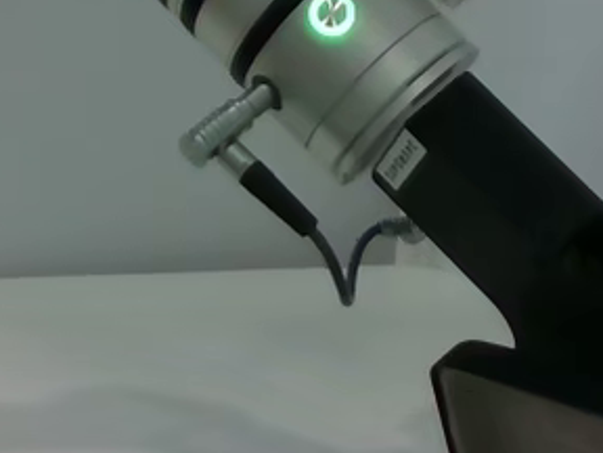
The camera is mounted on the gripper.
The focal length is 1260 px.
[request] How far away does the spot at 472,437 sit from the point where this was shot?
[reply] 38.6 cm.
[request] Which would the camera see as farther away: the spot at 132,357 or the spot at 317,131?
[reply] The spot at 132,357.
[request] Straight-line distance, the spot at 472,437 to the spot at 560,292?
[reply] 5.6 cm.
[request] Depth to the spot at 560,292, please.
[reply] 36.1 cm.
